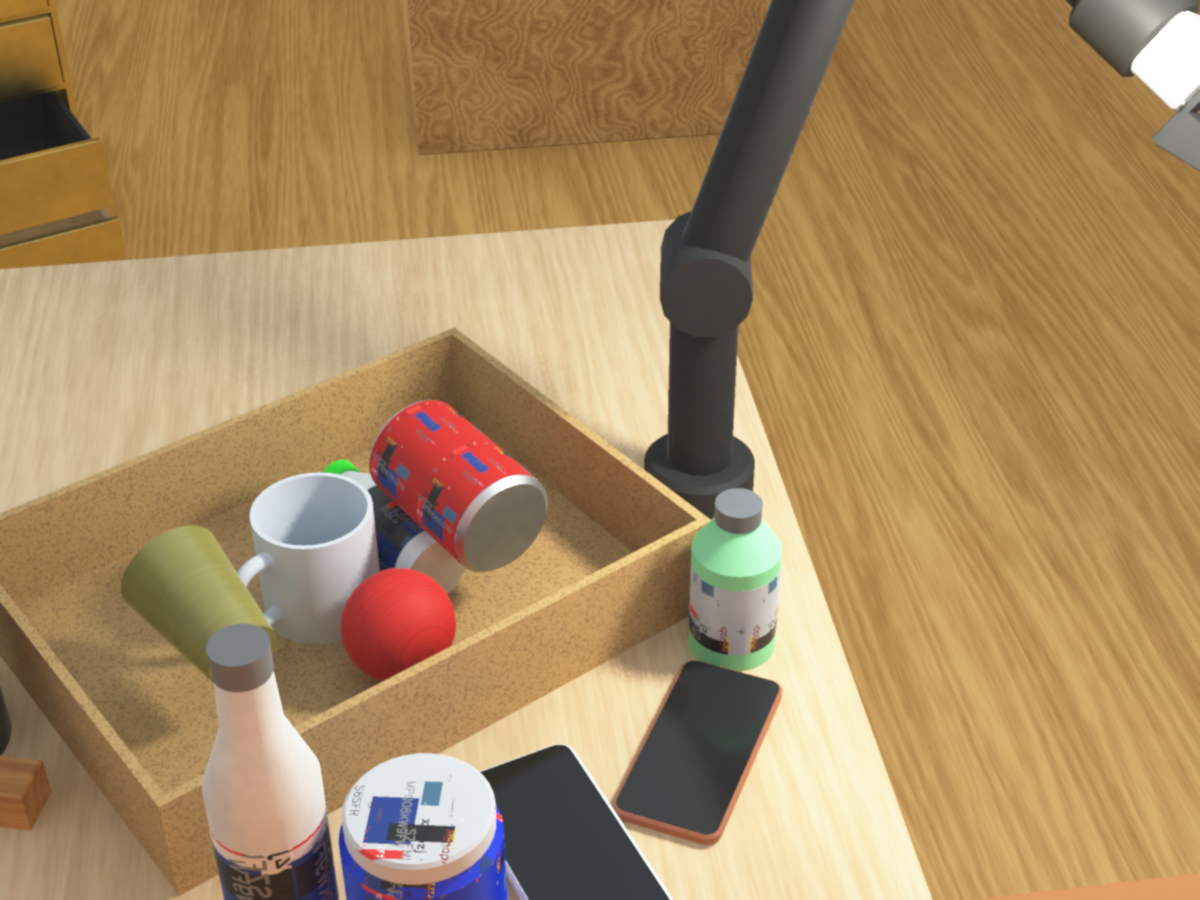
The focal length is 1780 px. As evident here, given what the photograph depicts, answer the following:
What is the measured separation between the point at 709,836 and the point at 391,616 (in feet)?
0.783

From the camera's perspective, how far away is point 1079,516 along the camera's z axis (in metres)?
2.260

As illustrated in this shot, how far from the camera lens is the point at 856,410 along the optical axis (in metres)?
2.449

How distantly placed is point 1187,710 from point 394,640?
1.189 metres

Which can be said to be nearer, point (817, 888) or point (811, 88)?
point (817, 888)

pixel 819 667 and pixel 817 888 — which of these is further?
pixel 819 667

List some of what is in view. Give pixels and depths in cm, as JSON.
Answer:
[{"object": "jar", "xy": [422, 833], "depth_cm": 89.4}, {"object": "phone", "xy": [698, 752], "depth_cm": 109.4}]

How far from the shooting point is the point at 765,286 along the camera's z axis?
2.712m

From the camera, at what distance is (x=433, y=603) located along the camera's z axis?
1.120 m

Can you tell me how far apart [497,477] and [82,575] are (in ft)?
1.054

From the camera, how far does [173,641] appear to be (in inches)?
42.61

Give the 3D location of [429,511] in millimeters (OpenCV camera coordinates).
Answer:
(-110, 40, 1151)

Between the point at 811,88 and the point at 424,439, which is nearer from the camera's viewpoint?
the point at 811,88

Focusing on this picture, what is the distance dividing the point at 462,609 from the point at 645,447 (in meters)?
0.227

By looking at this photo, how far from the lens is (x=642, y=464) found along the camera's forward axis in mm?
1343

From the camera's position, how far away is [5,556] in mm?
1192

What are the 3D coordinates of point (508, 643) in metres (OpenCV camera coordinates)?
(-0.056, 0.119, 1.097)

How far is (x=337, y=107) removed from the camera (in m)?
3.216
